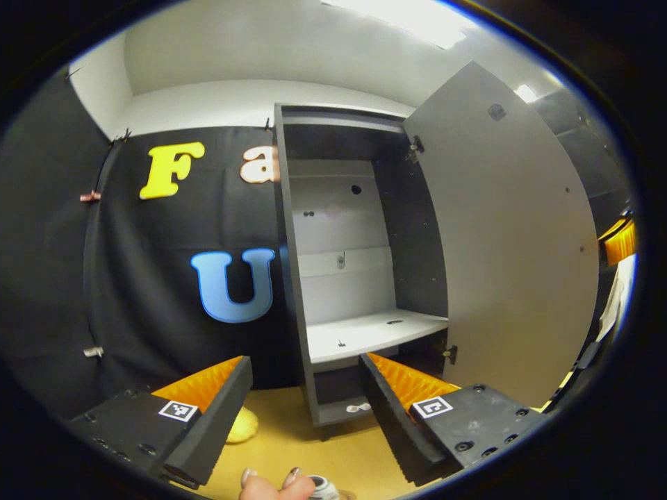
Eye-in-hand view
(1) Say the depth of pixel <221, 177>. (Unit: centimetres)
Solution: The estimated depth of pixel <221, 177> from the camera is 82 centimetres.
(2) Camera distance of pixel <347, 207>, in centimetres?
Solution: The distance from the camera to pixel <347, 207> is 75 centimetres.
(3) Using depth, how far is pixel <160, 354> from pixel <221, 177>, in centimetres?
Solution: The segment joining pixel <160, 354> and pixel <221, 177> has a length of 89 centimetres.
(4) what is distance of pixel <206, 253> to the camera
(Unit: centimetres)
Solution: The distance between the lens and pixel <206, 253> is 73 centimetres.
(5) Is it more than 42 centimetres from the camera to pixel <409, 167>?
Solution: yes
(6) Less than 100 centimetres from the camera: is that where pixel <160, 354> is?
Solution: yes
